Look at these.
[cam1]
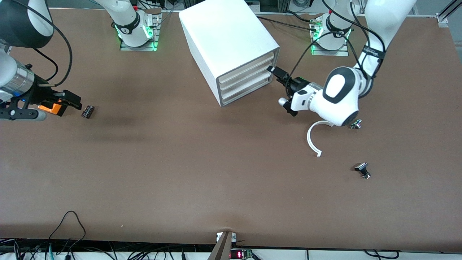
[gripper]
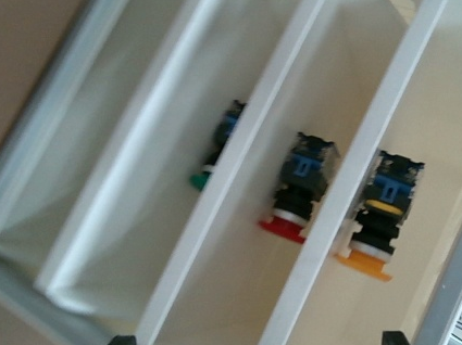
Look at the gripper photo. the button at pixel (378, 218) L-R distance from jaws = 6.7 centimeters right
